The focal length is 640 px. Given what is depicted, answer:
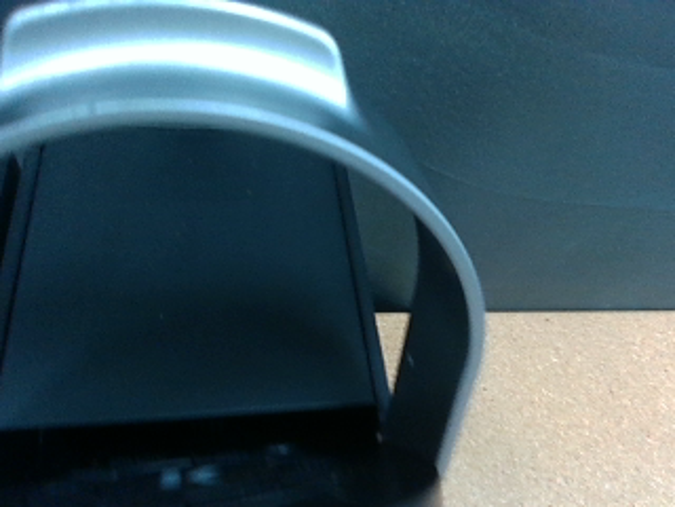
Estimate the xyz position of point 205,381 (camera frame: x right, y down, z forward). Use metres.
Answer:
(-0.043, 0.038, 0.194)

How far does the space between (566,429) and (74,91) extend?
536 mm

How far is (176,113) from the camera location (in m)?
0.091

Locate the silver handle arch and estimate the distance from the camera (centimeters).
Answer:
(254, 85), 9.8 centimeters

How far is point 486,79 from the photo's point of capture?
0.360 metres

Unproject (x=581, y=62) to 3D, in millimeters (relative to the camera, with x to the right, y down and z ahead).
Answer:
(122, -100, 341)

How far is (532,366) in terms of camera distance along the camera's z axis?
58.0 cm

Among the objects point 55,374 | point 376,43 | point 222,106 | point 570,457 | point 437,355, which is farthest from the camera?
point 570,457

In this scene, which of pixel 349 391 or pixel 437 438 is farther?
pixel 349 391

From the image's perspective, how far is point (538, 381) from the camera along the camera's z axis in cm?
57.1

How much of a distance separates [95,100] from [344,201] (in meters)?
0.161

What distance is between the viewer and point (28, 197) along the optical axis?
225mm

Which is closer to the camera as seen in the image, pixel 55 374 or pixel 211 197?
pixel 55 374

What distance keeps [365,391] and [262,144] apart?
0.367ft

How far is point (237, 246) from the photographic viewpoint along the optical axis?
0.226 metres

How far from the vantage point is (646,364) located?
602mm

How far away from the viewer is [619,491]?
1.713ft
